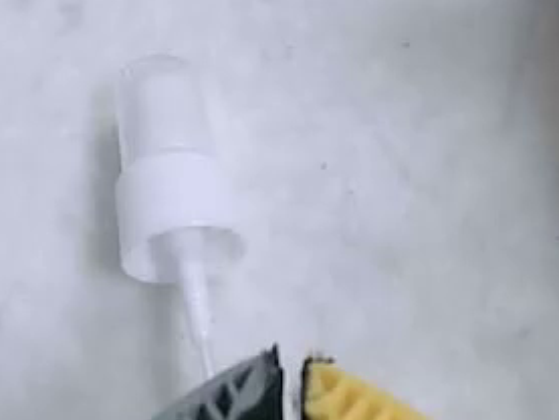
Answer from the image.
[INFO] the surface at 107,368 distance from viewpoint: 0.172 m
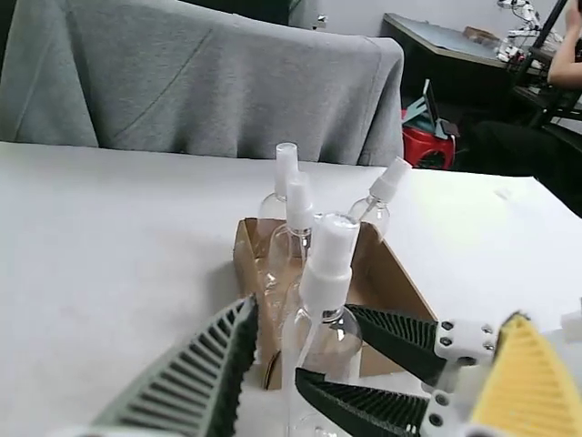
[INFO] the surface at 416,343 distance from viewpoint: 0.200 m
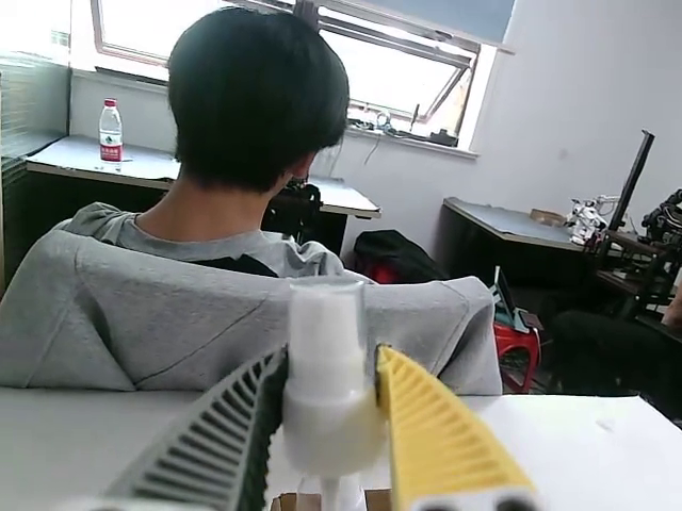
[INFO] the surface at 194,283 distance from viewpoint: 0.407 m
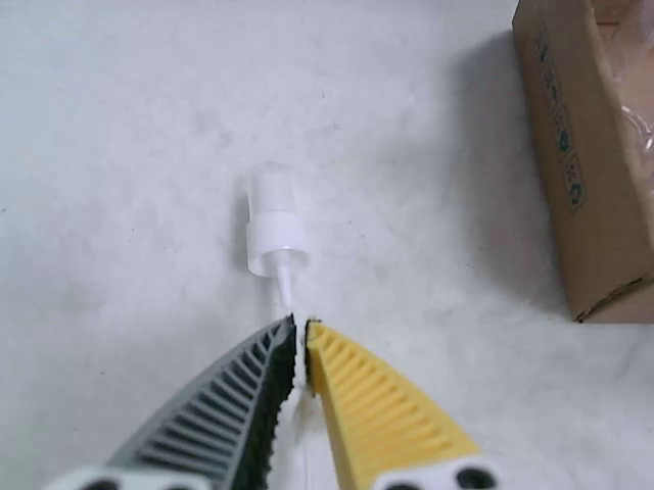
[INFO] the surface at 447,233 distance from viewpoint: 0.183 m
